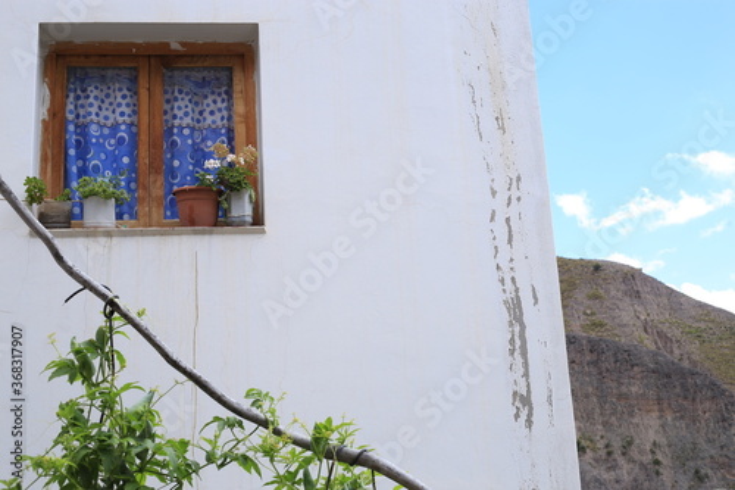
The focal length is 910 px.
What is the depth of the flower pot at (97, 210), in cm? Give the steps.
Endpoints: (82, 211), (115, 212)
Physical size ≈ 20.1 cm
Apparent size = √((115 - 82)² + (212 - 211)²) = 33 px
Distance = focal length · physical size / apparent size = 910 · 20.1 / 33 = 554.3 cm
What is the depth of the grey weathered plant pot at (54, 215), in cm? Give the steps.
Endpoints: (37, 213), (71, 213)
Physical size ≈ 20.5 cm
Apparent size = 71 - 37 = 34 px
Distance = focal length · physical size / apparent size = 910 · 20.5 / 34 = 548.7 cm
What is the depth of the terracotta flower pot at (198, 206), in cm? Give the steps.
Endpoints: (176, 206), (218, 206)
Physical size ≈ 26.0 cm
Apparent size = 218 - 176 = 42 px
Distance = focal length · physical size / apparent size = 910 · 26.0 / 42 = 563.3 cm
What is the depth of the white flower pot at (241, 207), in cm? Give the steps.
Endpoints: (242, 189), (242, 226)
Physical size ≈ 22.7 cm
Apparent size = 226 - 189 = 37 px
Distance = focal length · physical size / apparent size = 910 · 22.7 / 37 = 558.3 cm
